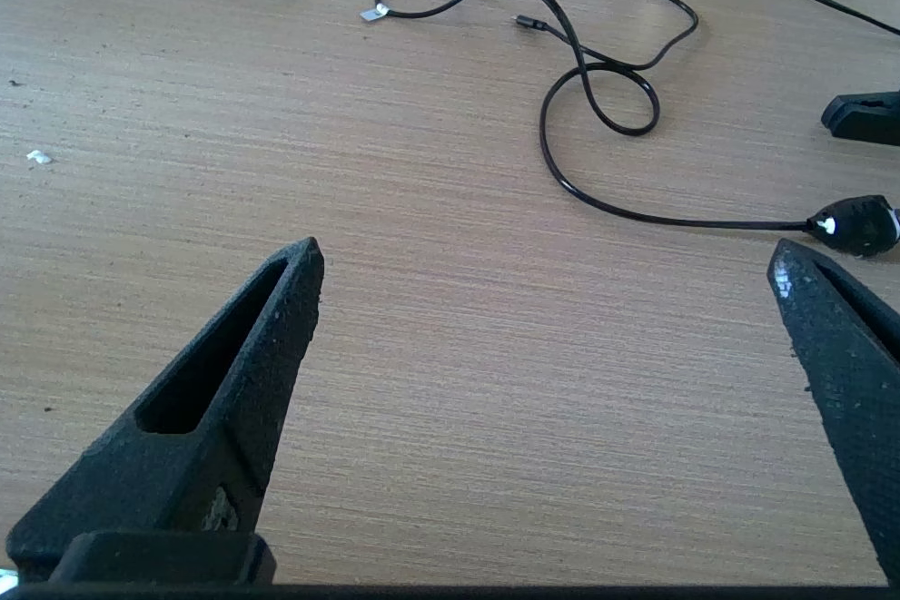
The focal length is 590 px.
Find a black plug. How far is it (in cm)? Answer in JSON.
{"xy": [855, 224], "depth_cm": 29.3}
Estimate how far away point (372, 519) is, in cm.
21.8
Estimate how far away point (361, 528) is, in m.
0.216
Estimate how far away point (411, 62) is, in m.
0.365
